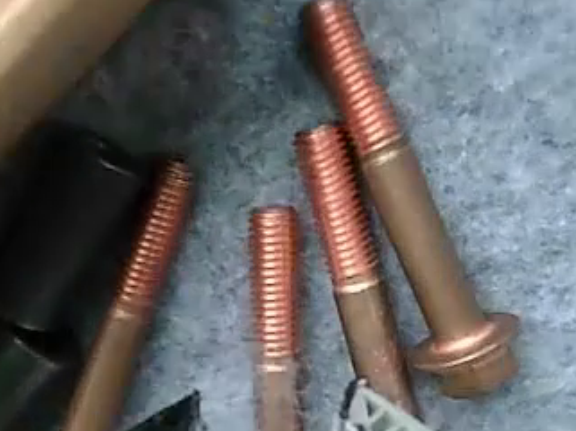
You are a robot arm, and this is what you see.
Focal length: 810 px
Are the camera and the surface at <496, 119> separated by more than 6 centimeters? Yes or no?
yes
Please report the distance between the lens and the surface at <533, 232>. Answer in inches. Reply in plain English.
Seen from the camera, the surface at <533, 232> lies at a depth of 6.0 inches.
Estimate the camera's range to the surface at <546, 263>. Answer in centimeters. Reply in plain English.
The camera sees the surface at <546, 263> at a depth of 15.3 centimeters.
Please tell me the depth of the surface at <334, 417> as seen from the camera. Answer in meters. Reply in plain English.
The distance from the camera to the surface at <334, 417> is 0.159 meters.
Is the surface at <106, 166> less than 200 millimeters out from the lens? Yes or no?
yes
